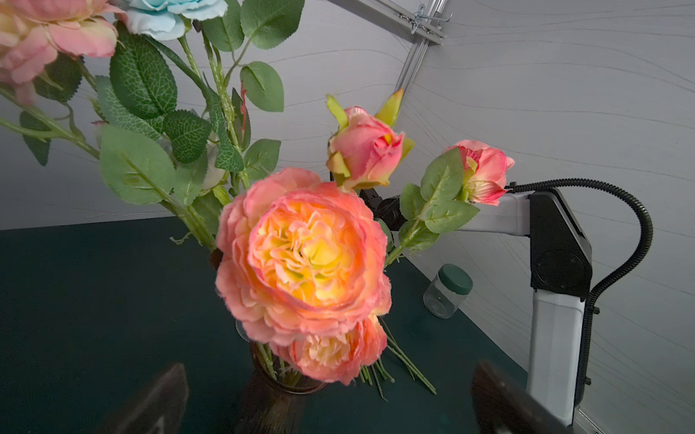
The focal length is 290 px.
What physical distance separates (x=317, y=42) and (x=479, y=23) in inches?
17.08

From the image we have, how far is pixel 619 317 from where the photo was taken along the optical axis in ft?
2.09

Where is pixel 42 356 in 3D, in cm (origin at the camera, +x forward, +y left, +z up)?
(37.9, 42.8, -18.4)

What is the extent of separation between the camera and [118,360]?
0.41 meters

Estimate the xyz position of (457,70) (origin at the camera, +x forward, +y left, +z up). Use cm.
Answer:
(84.3, -30.3, 38.4)

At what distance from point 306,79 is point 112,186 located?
2.142ft

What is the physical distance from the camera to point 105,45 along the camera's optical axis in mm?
138

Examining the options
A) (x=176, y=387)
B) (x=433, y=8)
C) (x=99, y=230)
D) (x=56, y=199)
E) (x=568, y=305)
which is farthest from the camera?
(x=433, y=8)

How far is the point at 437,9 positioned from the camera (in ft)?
2.77

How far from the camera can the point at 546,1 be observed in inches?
26.76

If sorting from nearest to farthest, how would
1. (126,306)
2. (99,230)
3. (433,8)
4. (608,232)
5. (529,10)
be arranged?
(126,306)
(99,230)
(608,232)
(529,10)
(433,8)

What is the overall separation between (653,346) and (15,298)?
1133mm

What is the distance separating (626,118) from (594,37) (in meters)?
0.17

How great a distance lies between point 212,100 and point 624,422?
0.94 m

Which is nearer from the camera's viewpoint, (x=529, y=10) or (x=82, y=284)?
(x=82, y=284)

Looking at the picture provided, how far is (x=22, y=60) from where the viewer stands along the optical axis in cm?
11.3

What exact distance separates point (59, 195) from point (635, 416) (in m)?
1.22

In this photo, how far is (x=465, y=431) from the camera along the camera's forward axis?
542mm

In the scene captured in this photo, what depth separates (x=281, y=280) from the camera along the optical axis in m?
0.13

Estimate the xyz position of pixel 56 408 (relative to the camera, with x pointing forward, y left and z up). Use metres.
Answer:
(0.345, 0.371, -0.228)

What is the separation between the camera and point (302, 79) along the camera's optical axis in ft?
2.37

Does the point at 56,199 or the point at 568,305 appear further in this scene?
the point at 56,199

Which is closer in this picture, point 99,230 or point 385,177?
point 385,177
